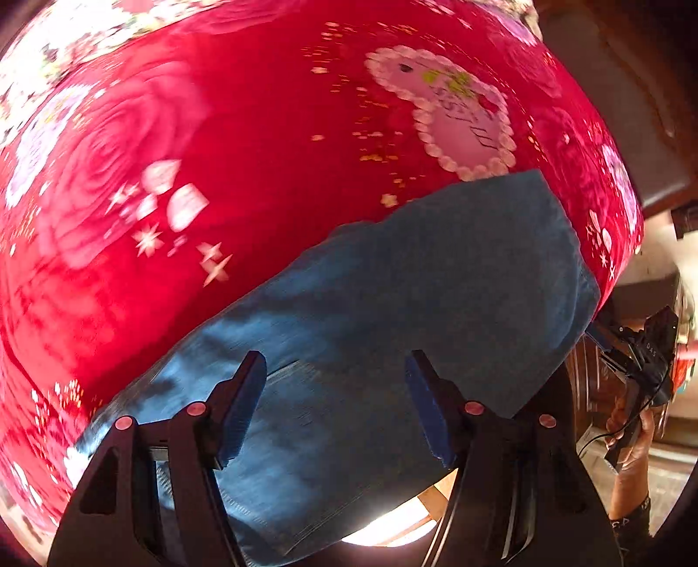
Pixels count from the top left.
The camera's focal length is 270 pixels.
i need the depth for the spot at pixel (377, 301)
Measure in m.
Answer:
0.205 m
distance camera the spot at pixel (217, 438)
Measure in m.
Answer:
0.066 m
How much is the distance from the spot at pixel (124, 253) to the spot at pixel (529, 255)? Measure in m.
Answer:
0.414 m
